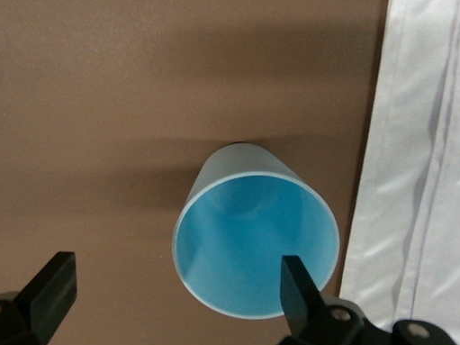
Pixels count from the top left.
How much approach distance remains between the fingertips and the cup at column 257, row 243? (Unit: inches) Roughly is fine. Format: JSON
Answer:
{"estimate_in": 2}
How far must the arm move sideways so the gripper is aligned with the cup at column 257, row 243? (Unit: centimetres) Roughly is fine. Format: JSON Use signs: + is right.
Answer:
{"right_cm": 4}
